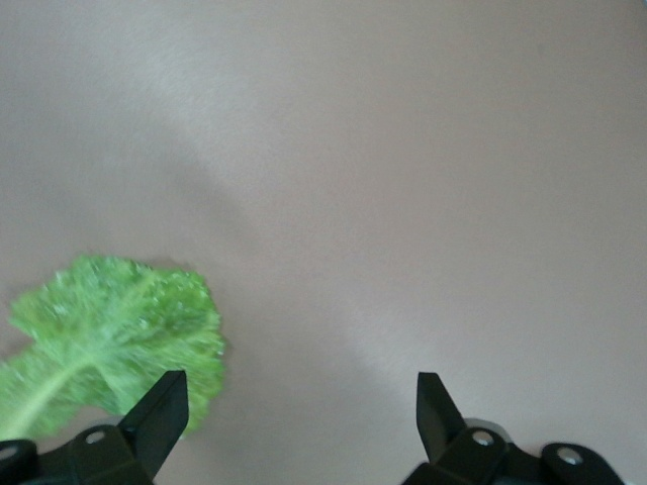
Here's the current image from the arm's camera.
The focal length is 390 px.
* **three-part end effector move to the lettuce (cm):** left by 12.4, up by 0.7, forward by 8.3
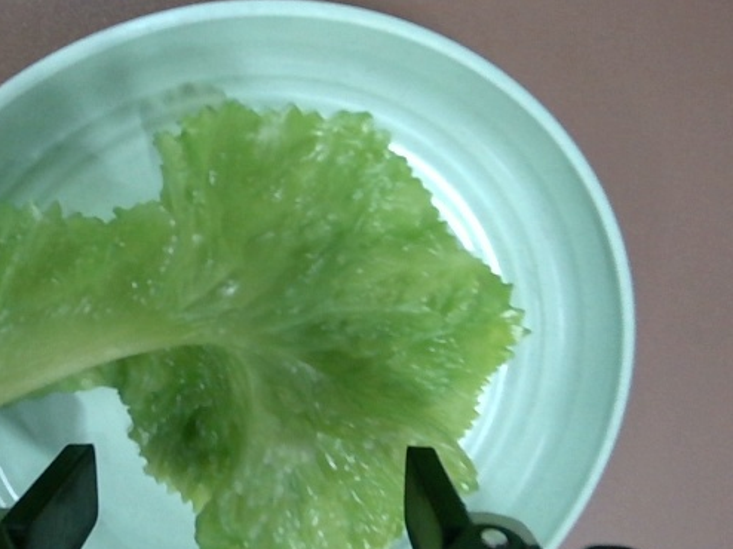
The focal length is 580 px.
* **three-part end effector move to the lettuce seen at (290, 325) (cm):** right by 1.1, up by 4.9, back by 1.6
